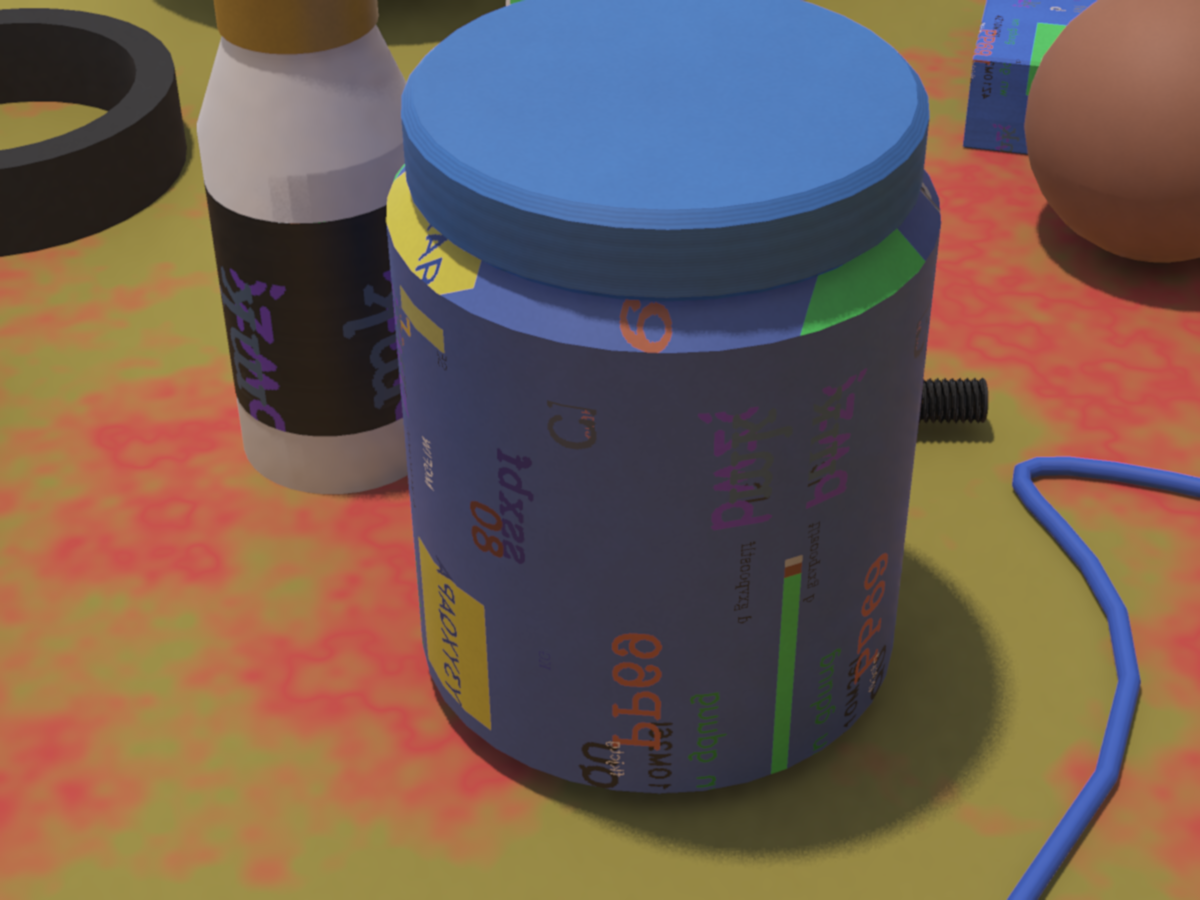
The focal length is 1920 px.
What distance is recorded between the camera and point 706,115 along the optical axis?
0.286 metres

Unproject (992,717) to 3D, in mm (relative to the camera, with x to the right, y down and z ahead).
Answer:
(71, 48, 347)

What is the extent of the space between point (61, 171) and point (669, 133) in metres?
0.239

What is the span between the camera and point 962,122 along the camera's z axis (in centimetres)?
53.2

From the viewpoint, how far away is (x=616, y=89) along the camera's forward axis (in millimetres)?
293

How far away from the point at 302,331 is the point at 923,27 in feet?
0.911

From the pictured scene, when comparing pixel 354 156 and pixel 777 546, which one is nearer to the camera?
pixel 777 546

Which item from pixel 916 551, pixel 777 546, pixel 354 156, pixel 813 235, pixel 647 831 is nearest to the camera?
pixel 813 235

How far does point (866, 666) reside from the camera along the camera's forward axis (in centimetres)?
33.3

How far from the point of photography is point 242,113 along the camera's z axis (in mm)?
355

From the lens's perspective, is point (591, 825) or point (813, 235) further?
point (591, 825)

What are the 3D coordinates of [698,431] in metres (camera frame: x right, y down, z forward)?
(0.014, -0.003, 0.280)

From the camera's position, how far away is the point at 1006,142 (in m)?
0.515

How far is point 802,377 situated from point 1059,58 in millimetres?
202

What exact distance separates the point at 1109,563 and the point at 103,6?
0.371m

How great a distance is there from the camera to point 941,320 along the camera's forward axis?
1.483 feet

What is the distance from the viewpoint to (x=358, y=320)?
37.7 cm

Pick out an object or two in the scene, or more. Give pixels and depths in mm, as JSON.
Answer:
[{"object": "jar", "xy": [661, 377], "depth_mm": 274}]
